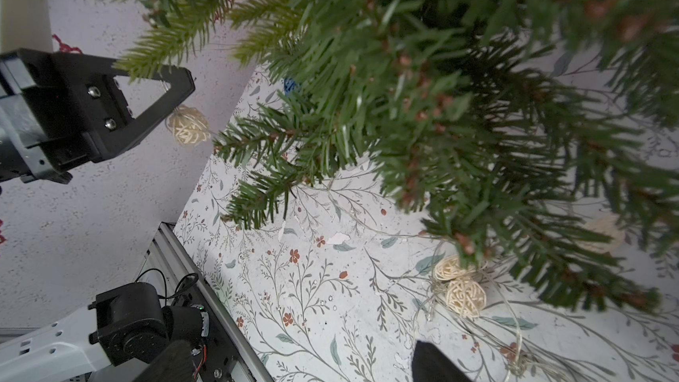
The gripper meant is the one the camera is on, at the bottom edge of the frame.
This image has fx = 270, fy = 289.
The cream ball seen at column 188, row 129 right of the gripper? Nope
Report the distance the cream ball seen at column 188, row 129 lies ahead of the fingertips along the gripper's heading. Answer in a sentence. To be level with the cream ball seen at column 188, row 129, the gripper must still advance 148 mm.
In the wrist camera's image, what's the vertical gap between the cream ball seen at column 188, row 129 and the gripper's pointing direction? Answer in a sentence. The up/down offset of the cream ball seen at column 188, row 129 from the tool axis, in the gripper's own frame, is 46 mm up.
